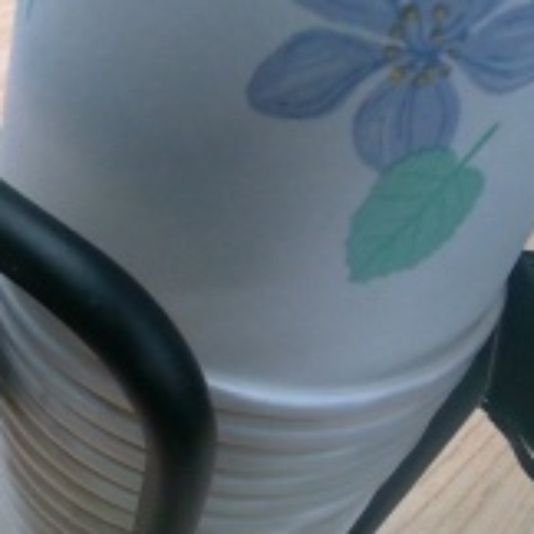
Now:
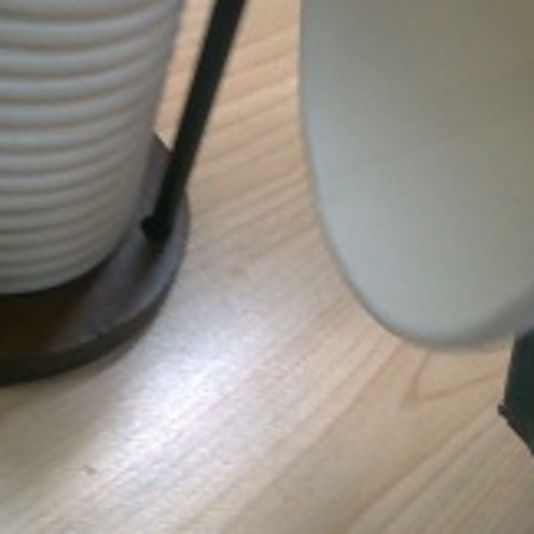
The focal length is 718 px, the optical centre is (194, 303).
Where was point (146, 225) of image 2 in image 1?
out of view
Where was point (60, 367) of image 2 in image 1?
out of view
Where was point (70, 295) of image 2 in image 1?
out of view
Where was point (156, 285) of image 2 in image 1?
out of view
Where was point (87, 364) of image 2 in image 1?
out of view
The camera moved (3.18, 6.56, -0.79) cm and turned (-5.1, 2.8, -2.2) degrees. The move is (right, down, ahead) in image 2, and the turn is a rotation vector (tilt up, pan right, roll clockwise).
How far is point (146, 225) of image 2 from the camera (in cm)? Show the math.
In image 1: out of view, so can't triangulate
Depth ≈ 18.3 cm
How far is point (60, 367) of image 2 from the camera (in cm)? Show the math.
In image 1: out of view, so can't triangulate
Depth ≈ 16.2 cm
